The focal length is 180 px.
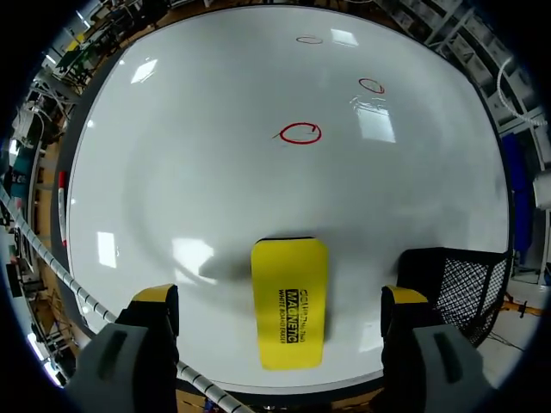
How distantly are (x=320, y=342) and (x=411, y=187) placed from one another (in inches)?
6.34

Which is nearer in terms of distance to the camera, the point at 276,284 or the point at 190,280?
the point at 276,284

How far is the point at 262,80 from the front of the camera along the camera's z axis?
14.9cm

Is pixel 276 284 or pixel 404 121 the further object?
pixel 404 121

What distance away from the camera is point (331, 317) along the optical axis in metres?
0.135

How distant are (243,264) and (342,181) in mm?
104

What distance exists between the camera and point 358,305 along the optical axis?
0.446 ft

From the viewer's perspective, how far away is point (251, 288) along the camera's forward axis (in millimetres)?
135

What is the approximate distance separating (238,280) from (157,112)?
193mm

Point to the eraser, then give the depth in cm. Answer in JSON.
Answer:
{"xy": [289, 288], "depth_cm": 10.9}

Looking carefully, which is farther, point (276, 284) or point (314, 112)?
point (314, 112)

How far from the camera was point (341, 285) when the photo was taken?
0.137 metres

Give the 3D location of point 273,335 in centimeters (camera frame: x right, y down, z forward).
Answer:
(-0.5, 8.8, 10.7)

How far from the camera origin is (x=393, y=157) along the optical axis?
14.6 centimetres

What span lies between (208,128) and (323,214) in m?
0.126

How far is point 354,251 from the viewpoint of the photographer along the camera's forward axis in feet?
0.456

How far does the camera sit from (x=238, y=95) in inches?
5.79

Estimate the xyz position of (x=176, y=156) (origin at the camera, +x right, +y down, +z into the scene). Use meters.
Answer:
(-0.094, -0.050, 0.142)
